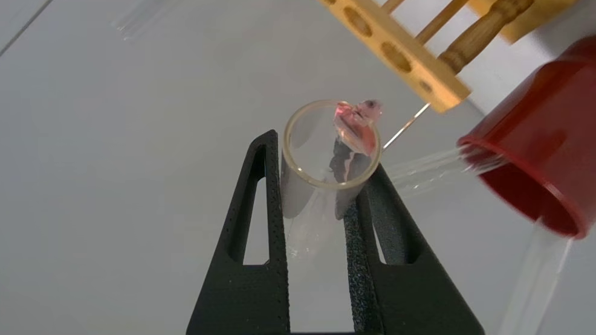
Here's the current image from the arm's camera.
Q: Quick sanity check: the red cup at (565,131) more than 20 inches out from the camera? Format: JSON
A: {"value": false}
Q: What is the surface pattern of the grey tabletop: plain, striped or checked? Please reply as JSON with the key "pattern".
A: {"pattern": "plain"}
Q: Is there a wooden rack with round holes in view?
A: Yes, a wooden rack with round holes is near the top.
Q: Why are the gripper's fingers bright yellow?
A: They're black, not yellow.
